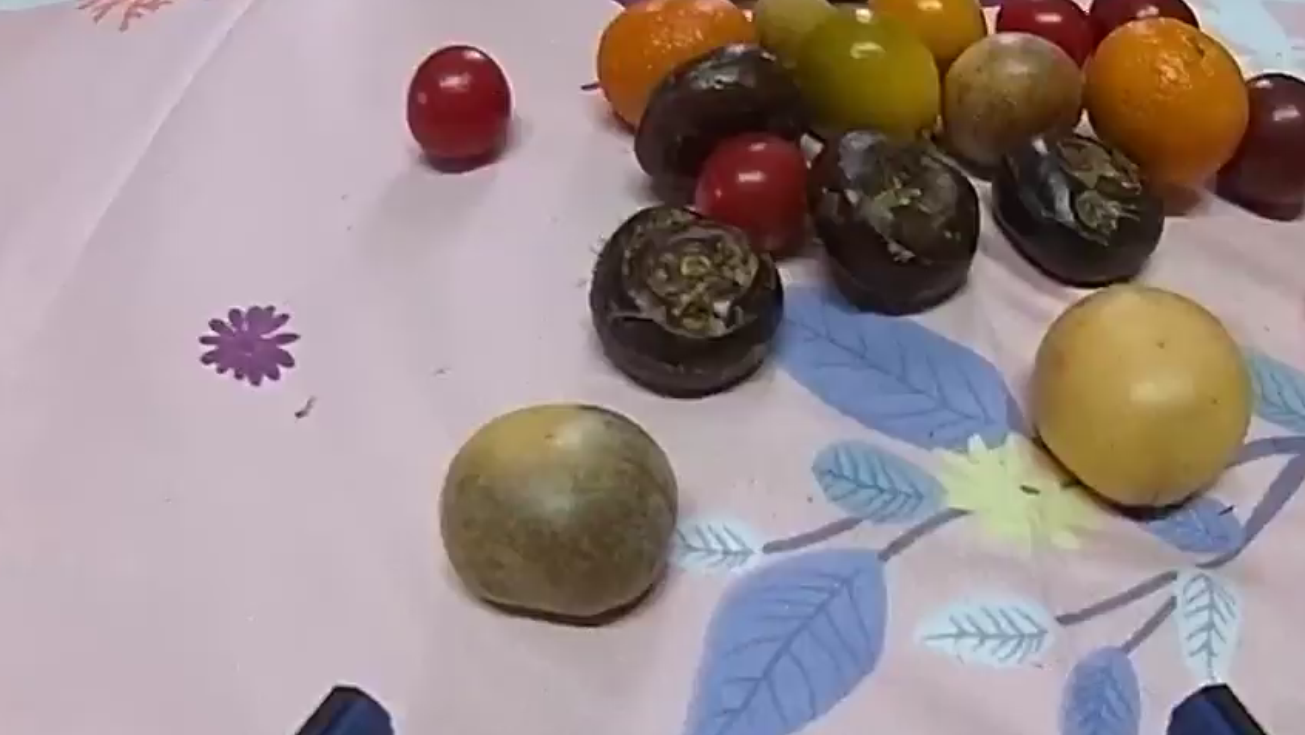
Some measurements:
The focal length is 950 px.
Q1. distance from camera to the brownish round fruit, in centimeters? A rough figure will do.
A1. about 15 cm

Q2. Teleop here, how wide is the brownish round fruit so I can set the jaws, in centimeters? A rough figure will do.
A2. about 4 cm

